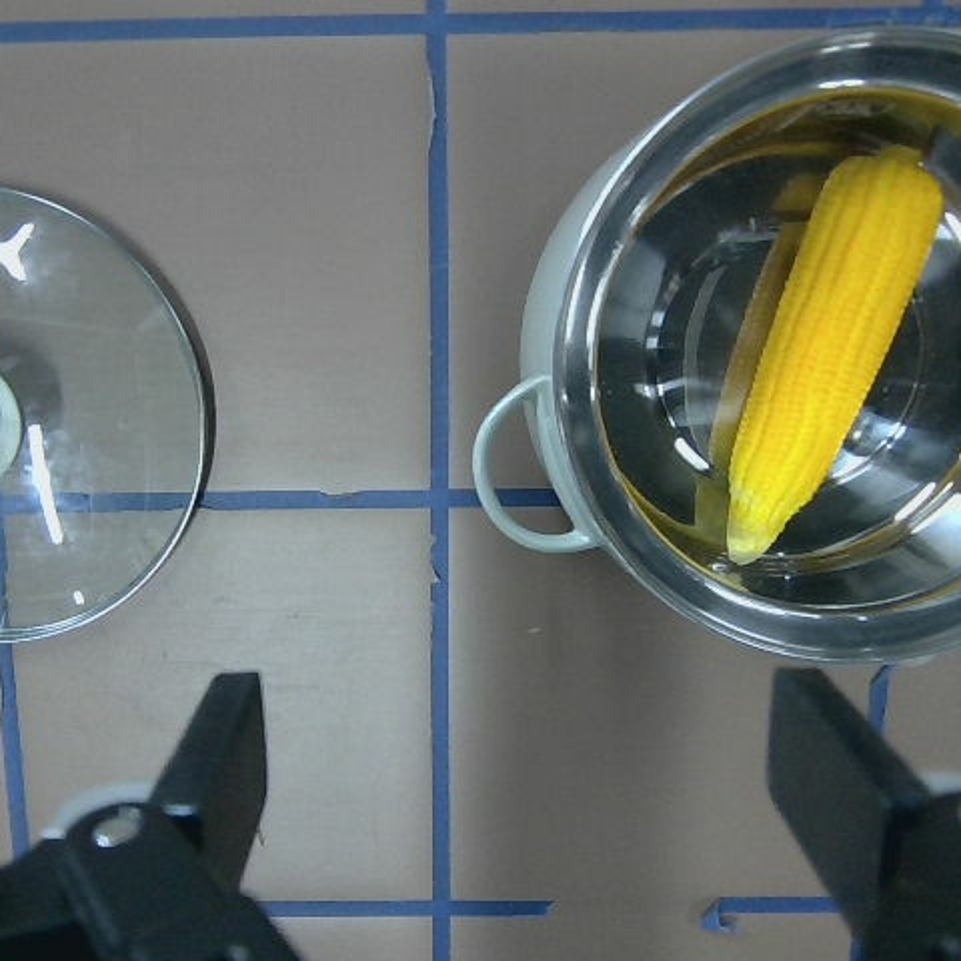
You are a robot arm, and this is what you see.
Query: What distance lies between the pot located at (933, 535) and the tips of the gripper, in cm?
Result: Around 32.0 centimeters to the pot located at (933, 535).
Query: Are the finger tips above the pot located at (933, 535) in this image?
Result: No.
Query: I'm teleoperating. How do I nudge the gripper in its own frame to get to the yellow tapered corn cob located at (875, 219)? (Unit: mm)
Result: Go 154 millimeters to the right, 95 millimeters up and 244 millimeters forward.
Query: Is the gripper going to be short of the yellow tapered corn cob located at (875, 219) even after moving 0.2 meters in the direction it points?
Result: Yes.
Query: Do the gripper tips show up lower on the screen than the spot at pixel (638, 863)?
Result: No.
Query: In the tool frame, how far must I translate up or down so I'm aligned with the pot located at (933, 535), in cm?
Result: In gripper coordinates, the vertical correction needed to align with the pot located at (933, 535) is 3.8 centimeters down.
